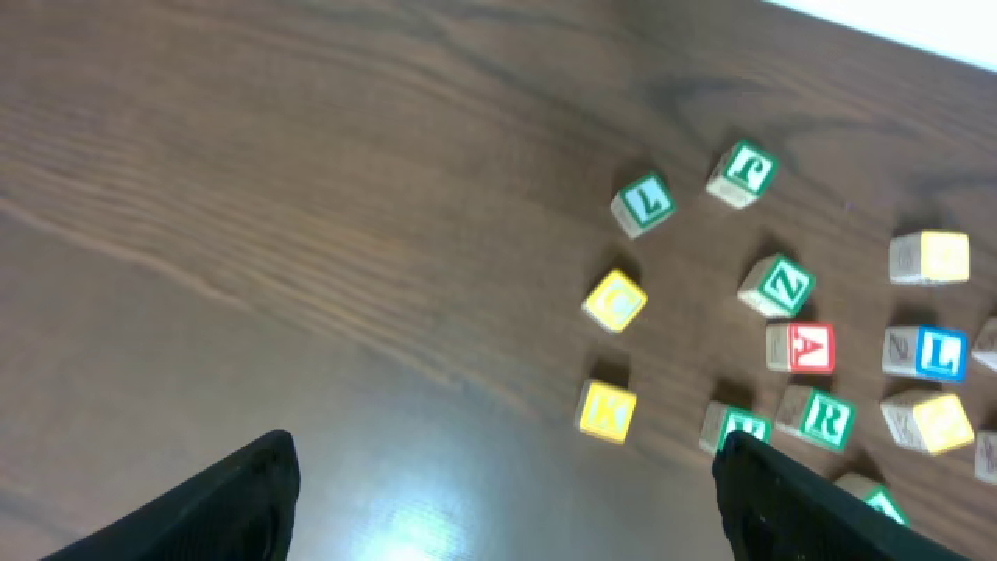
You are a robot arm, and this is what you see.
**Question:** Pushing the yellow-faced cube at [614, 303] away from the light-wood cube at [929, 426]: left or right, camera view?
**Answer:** left

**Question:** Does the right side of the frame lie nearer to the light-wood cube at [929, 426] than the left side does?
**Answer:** yes

